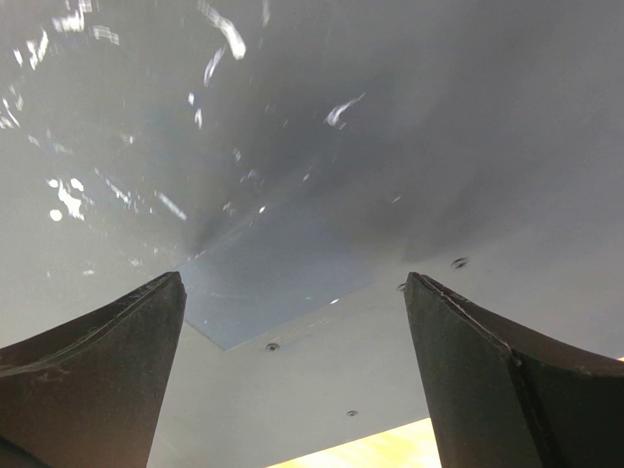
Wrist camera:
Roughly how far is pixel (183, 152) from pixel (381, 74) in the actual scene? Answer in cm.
Approximately 6 centimetres
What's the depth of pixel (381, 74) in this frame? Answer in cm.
Approximately 12 centimetres
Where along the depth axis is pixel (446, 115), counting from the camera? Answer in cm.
Approximately 13 centimetres
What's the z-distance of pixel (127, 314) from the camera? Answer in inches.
Approximately 4 inches
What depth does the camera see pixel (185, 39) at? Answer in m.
Approximately 0.11 metres
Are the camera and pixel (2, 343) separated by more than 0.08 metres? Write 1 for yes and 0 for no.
1
